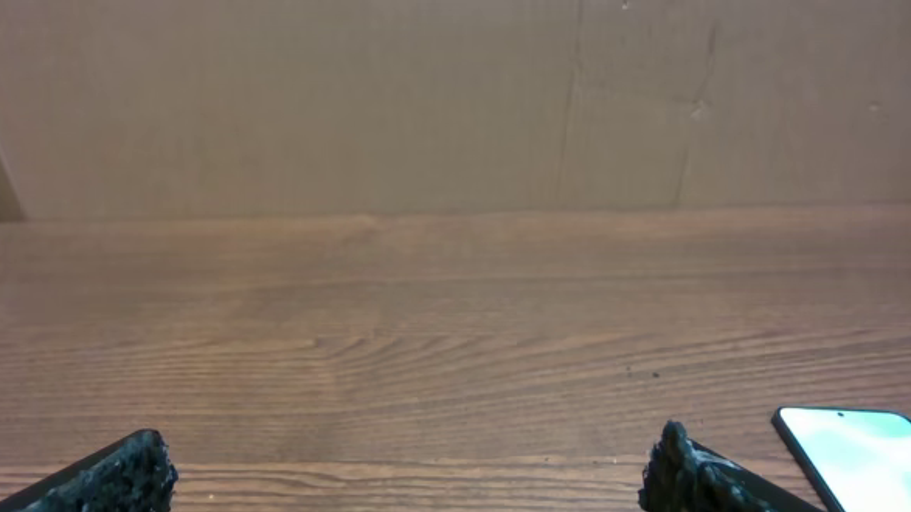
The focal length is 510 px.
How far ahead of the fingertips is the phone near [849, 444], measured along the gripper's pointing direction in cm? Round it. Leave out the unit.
15

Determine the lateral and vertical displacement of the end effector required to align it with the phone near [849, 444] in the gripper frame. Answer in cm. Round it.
right 25, down 14

